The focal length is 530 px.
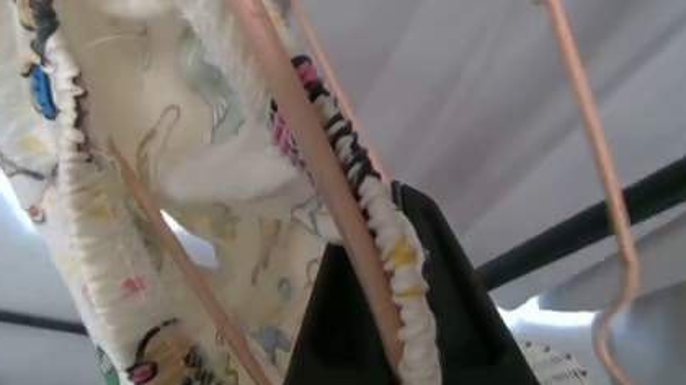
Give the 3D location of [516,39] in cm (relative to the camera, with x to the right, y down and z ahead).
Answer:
(19.5, -17.1, 60.0)

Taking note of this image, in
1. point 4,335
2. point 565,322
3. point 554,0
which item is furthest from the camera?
point 565,322

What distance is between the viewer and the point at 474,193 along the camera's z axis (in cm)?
87.3

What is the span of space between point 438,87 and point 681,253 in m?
0.665

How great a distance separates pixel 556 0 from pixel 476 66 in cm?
11.7

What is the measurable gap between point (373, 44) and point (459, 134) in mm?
193

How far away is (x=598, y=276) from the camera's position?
43.67 inches

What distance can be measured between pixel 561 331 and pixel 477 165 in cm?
71.8

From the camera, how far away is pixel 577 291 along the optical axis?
3.864ft

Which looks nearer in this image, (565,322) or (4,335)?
(4,335)

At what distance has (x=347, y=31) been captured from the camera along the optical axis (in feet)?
2.060

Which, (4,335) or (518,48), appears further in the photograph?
(4,335)

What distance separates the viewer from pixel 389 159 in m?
0.816

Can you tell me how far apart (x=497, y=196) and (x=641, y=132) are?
235 mm

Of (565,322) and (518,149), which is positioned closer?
(518,149)

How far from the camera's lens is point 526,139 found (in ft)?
2.448

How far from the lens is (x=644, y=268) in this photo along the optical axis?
1.071 meters

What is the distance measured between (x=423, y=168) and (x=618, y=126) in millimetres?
273

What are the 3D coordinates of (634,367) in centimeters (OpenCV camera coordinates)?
(71.9, 43.3, 128.1)

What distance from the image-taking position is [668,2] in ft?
1.792

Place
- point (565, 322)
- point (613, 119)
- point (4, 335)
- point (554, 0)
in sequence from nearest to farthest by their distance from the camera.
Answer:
point (554, 0) < point (613, 119) < point (4, 335) < point (565, 322)

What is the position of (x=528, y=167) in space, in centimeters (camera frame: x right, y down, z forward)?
(27.5, -3.7, 78.8)

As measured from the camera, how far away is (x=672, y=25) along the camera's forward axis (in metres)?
0.564
